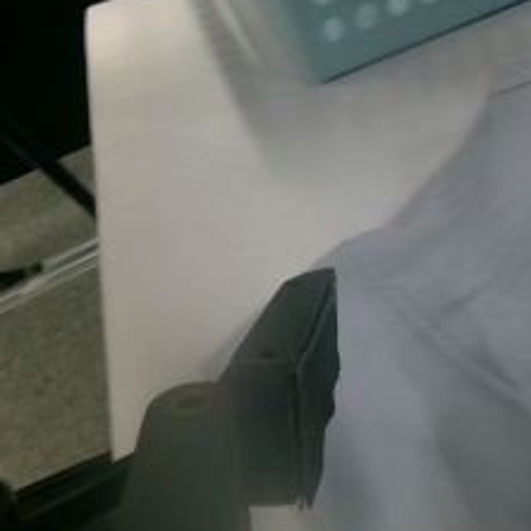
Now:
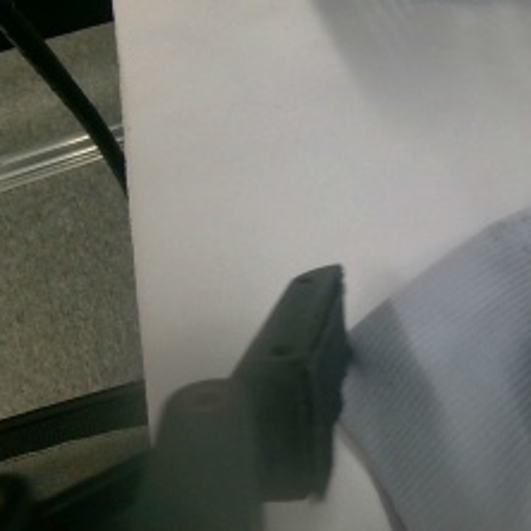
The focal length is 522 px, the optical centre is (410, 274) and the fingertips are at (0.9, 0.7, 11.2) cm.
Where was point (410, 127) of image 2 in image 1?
[299, 184]
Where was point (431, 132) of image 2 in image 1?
[314, 185]
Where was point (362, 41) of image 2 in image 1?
[267, 123]
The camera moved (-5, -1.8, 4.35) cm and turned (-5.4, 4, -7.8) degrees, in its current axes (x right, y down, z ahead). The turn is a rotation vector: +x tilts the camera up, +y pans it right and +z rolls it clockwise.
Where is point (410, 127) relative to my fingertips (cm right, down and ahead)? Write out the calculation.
In image 1: (299, 184)
Lens distortion: small
With the camera's turn undone = (299, 184) rotated by (5.4, -4, 7.8) degrees = (275, 113)
Shift in x = 275 - 410 = -135 px
Pixels from centre = 275 - 410 = -135 px
Depth = (focal length * move right - pixels from centre * move ahead) / shift = (522 * (-5) - (-135) * 4.35) / (-135) = (-2610 - (-587.25)) / (-135) = -2022.75 / (-135) = 15.0 cm
Right of the camera = (x - centre x) * depth / focal length = (410 - 410) * 15.0 / 522 = 0.0 cm
Down from the camera = (y - centre y) * depth / focal length = (127 - 274) * 15.0 / 522 = -4.2 cm
From the fingertips = (right, down, depth) - fingertips = (0.0, -4.2, 15.0) - (0.9, 0.7, 11.2) = (-0.9, -4.9, 3.8) cm
Is that point where the fingertips would close? no
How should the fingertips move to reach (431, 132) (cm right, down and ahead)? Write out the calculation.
In image 1: (314, 185)
Lens distortion: small
With the camera's turn undone = (314, 185) rotated by (5.4, -4, 7.8) degrees = (290, 116)
Shift in x = 290 - 431 = -141 px
Pixels from centre = 290 - 410 = -120 px
Depth = (focal length * move right - pixels from centre * move ahead) / shift = (522 * (-5) - (-120) * 4.35) / (-141) = (-2610 - (-522)) / (-141) = -2088 / (-141) = 14.8 cm
Right of the camera = (x - centre x) * depth / focal length = (431 - 410) * 14.8 / 522 = 0.6 cm
Down from the camera = (y - centre y) * depth / focal length = (132 - 274) * 14.8 / 522 = -4.0 cm
From the fingertips = (right, down, depth) - fingertips = (0.6, -4.0, 14.8) - (0.9, 0.7, 11.2) = (-0.3, -4.7, 3.6) cm
Is that point where the fingertips would close? no
